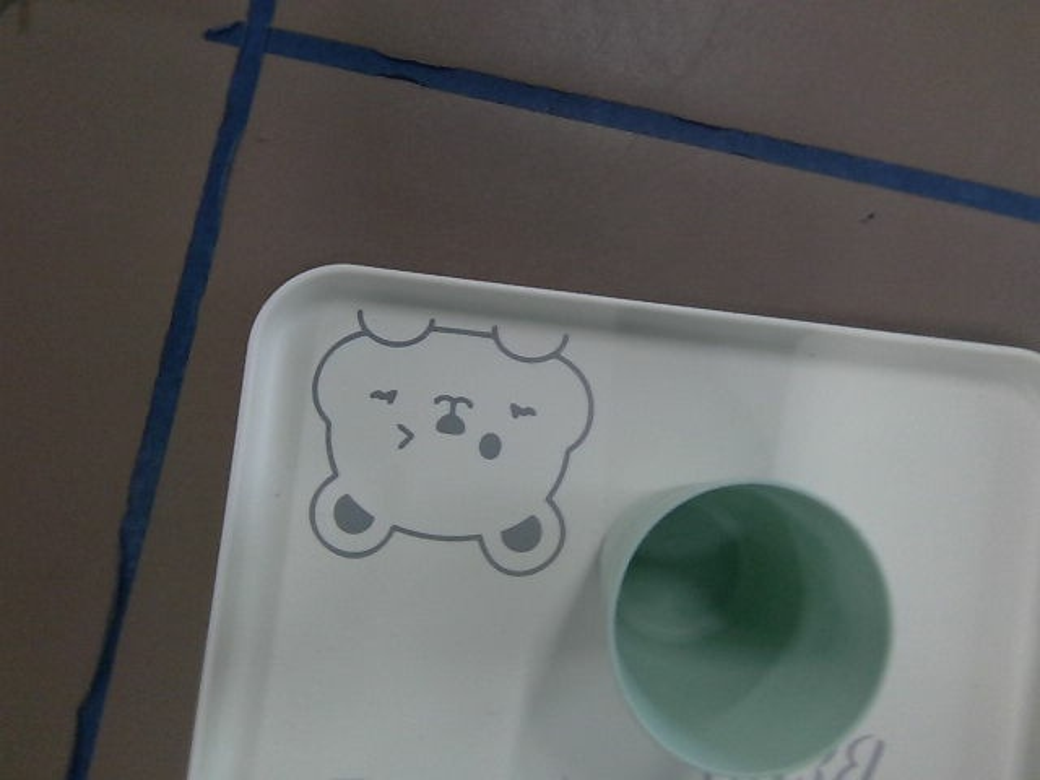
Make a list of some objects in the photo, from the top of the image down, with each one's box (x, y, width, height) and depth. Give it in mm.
1. blue tape: [67, 0, 209, 780], 275 mm
2. blue tape: [205, 24, 835, 199], 280 mm
3. white tray: [190, 266, 850, 514], 275 mm
4. green cup: [600, 483, 290, 294], 260 mm

